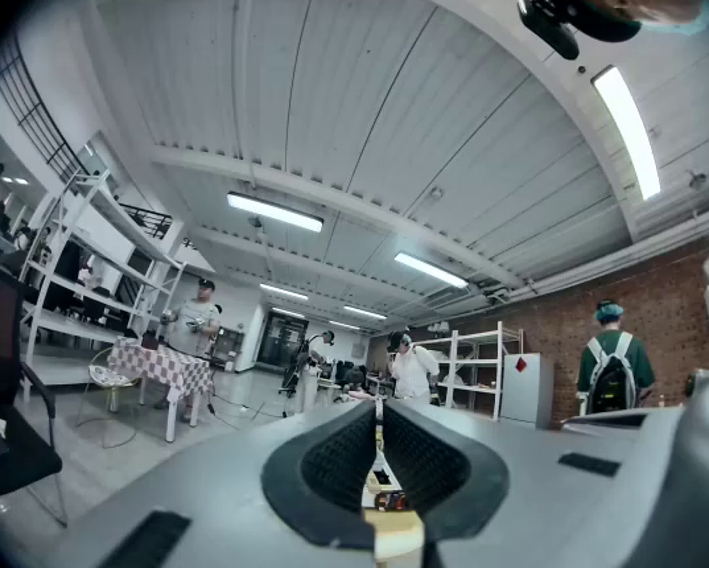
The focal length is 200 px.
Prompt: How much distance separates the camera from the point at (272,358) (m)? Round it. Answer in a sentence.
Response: Relative to the camera, the point at (272,358) sits at a depth of 5.0 m.

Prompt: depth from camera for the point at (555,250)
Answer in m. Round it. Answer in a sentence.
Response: In this image, the depth of the point at (555,250) is roughly 1.9 m.

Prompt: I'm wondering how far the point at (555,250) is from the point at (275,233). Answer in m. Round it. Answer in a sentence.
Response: The distance of the point at (275,233) from the point at (555,250) is about 4.3 m.

